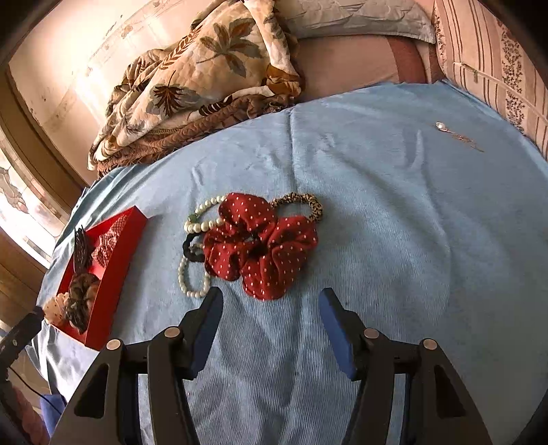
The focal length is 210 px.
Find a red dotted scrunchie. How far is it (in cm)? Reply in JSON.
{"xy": [259, 246], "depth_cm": 16.8}
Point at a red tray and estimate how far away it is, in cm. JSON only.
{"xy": [111, 275], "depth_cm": 22.7}
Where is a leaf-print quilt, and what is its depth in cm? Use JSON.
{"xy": [231, 62], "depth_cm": 32.7}
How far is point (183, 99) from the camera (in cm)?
36.8
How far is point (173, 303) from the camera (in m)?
0.196
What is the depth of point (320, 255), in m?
0.174
